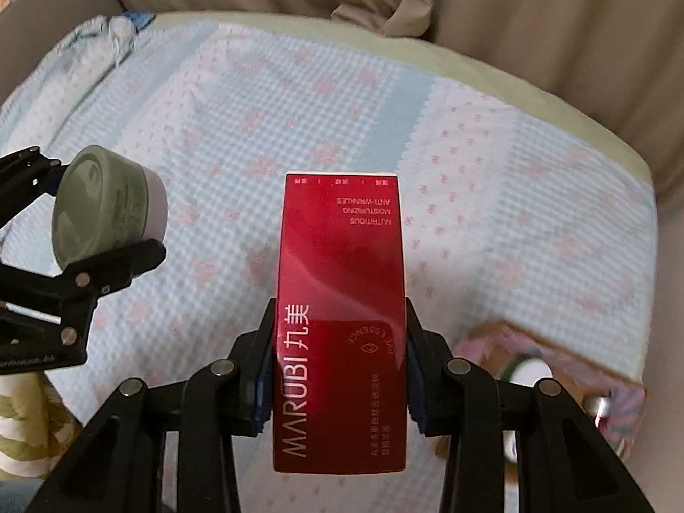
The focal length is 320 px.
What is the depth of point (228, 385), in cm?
6.6
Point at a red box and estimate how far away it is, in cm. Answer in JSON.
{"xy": [341, 396], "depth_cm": 7.4}
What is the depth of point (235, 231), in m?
0.45
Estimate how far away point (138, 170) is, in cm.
13.1
